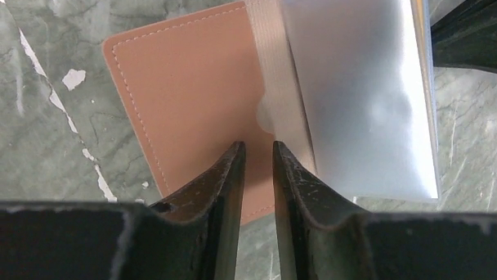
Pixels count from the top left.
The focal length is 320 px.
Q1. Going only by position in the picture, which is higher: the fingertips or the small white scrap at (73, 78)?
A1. the small white scrap at (73, 78)

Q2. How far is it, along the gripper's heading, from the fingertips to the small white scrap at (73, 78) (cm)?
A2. 0.6 cm

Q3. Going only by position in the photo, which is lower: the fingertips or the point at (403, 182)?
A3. the point at (403, 182)

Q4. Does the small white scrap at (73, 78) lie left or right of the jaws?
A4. left

